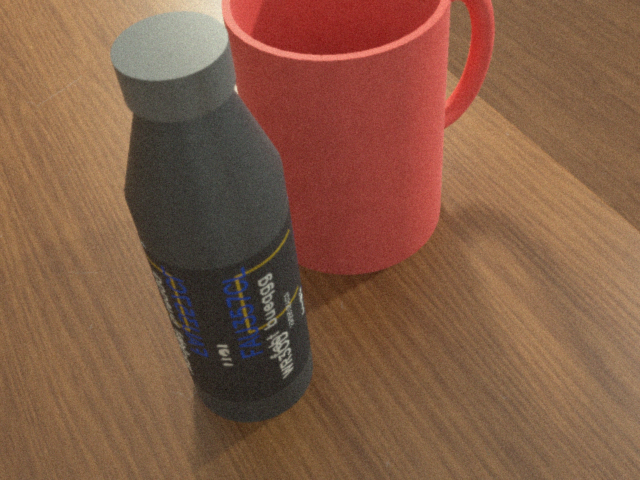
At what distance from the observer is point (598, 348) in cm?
30.5

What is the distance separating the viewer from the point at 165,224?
218 mm

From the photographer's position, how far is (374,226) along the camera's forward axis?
318mm

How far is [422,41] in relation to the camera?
266 mm

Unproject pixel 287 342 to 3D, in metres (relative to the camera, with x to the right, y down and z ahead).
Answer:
(-0.011, 0.035, 0.271)

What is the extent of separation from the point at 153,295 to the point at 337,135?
0.115 meters

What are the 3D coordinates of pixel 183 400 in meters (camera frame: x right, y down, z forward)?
(-0.053, 0.062, 0.304)

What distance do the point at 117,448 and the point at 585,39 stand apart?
1.501 m

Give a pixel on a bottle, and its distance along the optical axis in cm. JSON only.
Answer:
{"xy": [213, 217], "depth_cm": 21.6}

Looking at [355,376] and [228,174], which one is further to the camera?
[355,376]

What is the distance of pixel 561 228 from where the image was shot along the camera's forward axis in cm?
34.7

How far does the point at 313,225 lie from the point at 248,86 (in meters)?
0.065

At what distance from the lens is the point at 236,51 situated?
0.915 feet

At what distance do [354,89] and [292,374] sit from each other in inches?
4.08

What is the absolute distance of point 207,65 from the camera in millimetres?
192

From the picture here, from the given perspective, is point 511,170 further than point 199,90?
Yes

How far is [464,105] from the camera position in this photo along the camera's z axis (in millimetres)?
359

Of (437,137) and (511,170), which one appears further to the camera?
(511,170)
